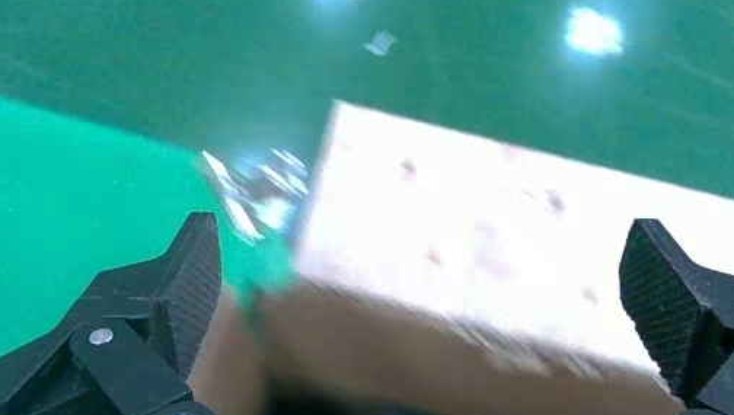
**Question:** is point (310, 93) further away than 10 inches from cam
A) Yes
B) No
**Answer:** A

**Question:** Tell me the distance from the camera to point (207, 155).
A) 52.9 inches
B) 32.6 inches
C) 20.1 inches
D) 12.4 inches
**Answer:** C

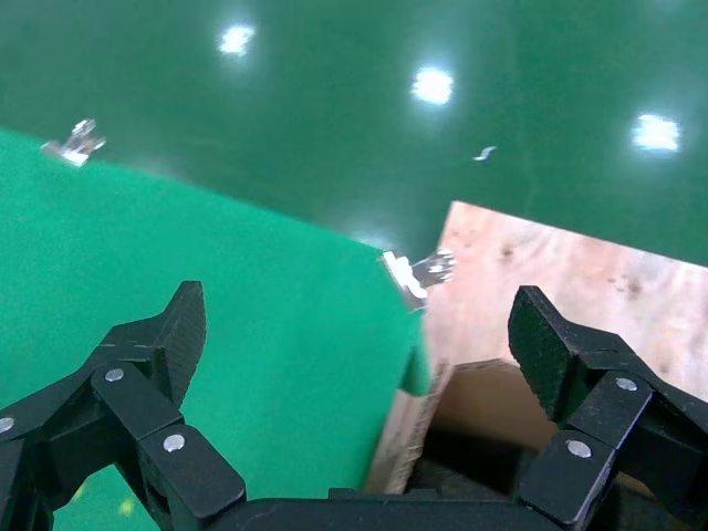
**Question:** is point (600, 178) further away than 10 inches from cam
A) Yes
B) No
**Answer:** A

**Question:** Tell me the distance from the camera to point (228, 309).
A) 19.9 inches
B) 11.4 inches
C) 34.5 inches
**Answer:** A

